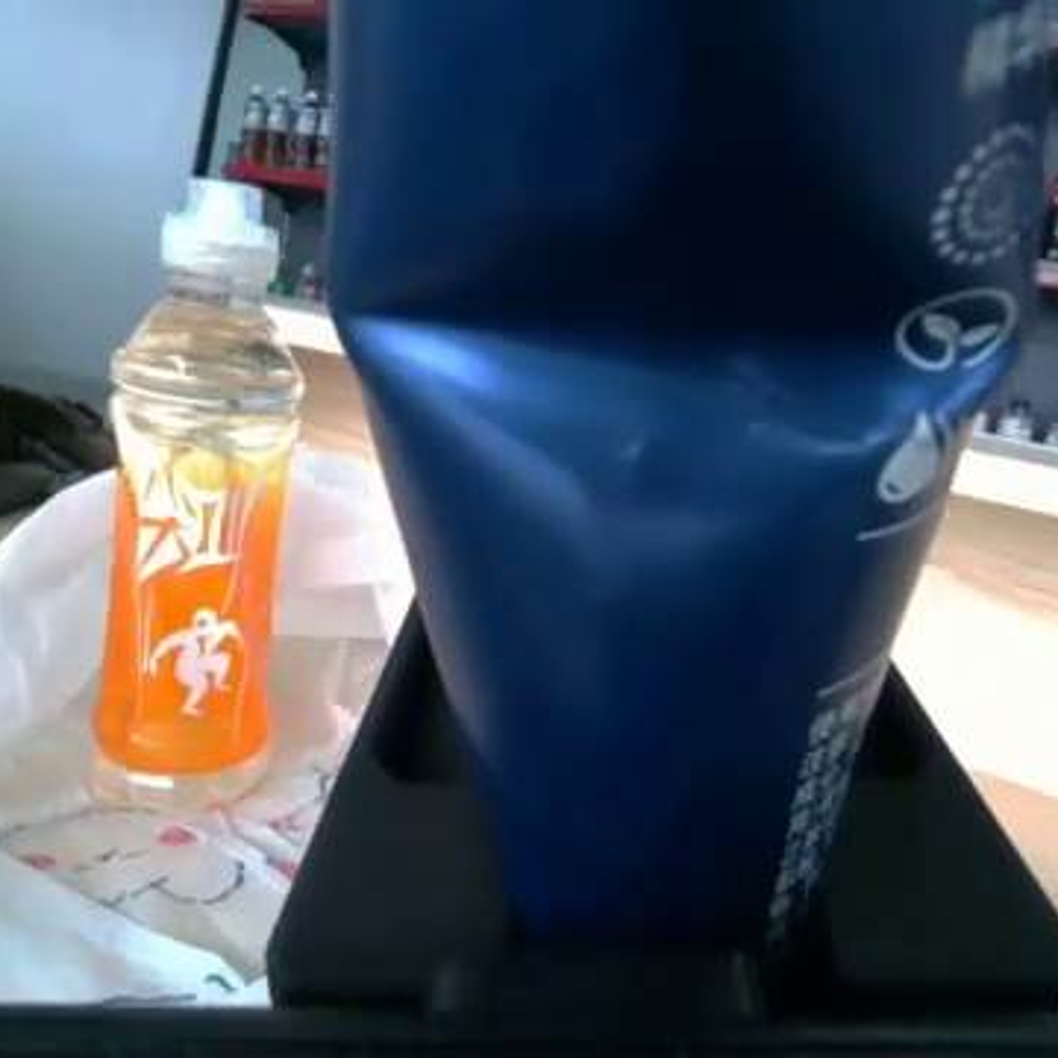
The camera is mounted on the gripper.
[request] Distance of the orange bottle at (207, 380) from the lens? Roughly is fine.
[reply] 34 centimeters
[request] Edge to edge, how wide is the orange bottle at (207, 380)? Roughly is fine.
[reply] 6 centimeters
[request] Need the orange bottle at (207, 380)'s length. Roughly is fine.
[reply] 23 centimeters
